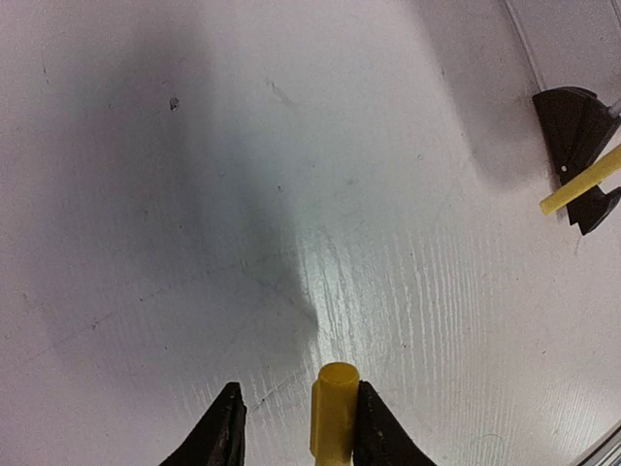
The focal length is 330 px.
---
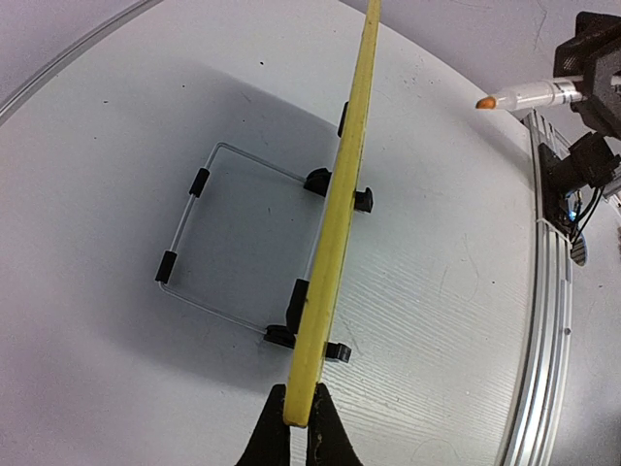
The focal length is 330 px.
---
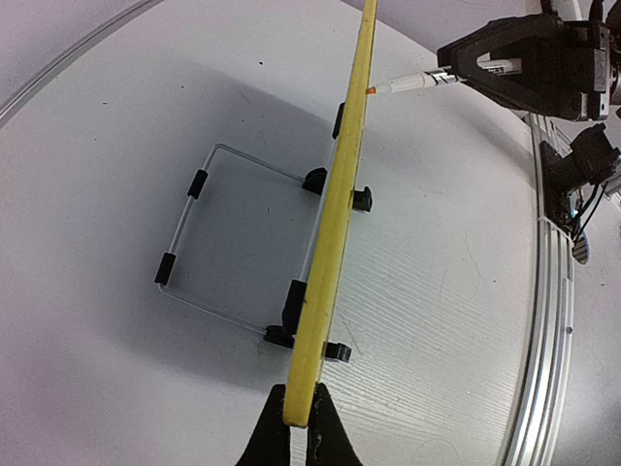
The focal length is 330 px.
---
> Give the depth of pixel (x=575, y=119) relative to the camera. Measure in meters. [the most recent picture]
It's about 0.148 metres away.
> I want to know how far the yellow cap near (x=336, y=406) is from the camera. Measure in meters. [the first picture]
The depth is 0.078 metres.
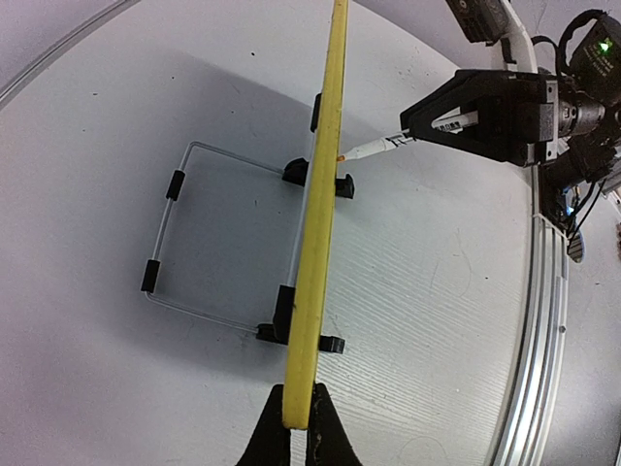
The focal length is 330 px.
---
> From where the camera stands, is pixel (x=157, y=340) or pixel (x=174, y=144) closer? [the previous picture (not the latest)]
The closer one is pixel (x=157, y=340).
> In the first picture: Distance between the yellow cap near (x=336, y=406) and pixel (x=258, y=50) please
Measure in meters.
Looks like 0.120 metres.
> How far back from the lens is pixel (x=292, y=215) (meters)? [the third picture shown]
Close to 0.325 metres.
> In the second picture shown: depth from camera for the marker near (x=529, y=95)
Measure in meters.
0.083 metres.
